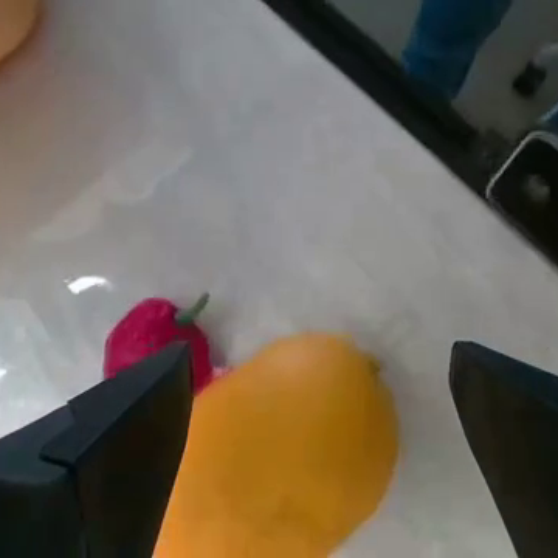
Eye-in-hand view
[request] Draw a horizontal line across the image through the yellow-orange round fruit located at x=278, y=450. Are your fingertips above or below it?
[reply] above
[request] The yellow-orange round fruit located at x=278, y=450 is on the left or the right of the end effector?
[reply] left
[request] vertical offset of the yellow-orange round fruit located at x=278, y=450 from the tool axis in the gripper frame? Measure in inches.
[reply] down by 1.0
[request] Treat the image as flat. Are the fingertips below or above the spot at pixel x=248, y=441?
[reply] above
